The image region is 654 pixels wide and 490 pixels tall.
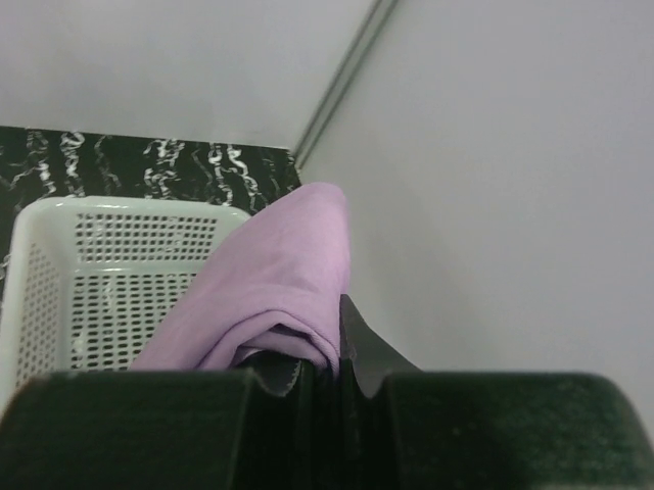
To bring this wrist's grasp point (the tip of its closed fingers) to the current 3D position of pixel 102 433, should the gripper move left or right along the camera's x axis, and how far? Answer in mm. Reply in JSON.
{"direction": "left", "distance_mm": 16}

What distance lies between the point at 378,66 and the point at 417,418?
0.66 meters

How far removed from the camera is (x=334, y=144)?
0.73m

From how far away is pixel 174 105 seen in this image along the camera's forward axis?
2.105ft

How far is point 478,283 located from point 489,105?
21.2 centimetres

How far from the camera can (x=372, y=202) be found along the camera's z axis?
25.63 inches

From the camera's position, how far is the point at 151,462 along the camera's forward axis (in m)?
0.03

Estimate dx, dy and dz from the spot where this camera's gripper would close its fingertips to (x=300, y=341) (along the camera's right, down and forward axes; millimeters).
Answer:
(-5, 3, -54)

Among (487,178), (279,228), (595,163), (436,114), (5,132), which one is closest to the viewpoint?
(279,228)

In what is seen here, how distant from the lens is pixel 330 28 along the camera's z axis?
613 mm

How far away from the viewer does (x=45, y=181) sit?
55.7cm

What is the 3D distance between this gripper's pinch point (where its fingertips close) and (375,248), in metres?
0.51

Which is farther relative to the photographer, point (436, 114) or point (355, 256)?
point (355, 256)

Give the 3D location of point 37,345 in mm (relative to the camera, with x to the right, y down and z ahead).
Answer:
(-295, 97, 396)

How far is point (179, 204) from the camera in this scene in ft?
1.66

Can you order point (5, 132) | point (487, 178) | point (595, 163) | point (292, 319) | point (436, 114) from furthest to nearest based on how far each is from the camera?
point (5, 132) > point (436, 114) > point (487, 178) > point (595, 163) > point (292, 319)

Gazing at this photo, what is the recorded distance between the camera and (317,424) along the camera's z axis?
84mm

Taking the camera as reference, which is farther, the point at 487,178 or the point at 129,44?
the point at 129,44

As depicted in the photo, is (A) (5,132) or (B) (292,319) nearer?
(B) (292,319)

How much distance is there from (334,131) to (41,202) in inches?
18.44

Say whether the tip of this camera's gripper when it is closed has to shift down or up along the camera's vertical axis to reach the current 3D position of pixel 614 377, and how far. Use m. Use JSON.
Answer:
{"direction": "down", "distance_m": 0.101}

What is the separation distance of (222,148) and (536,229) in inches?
21.69

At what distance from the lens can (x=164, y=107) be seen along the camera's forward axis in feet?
2.10

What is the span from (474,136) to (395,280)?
23.6 cm

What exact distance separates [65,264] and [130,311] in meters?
0.10

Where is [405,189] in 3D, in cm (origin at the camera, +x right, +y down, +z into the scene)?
(10.9, -8.8, 58.9)

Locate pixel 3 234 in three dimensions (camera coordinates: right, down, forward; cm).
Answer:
(-41.1, -1.9, 49.6)
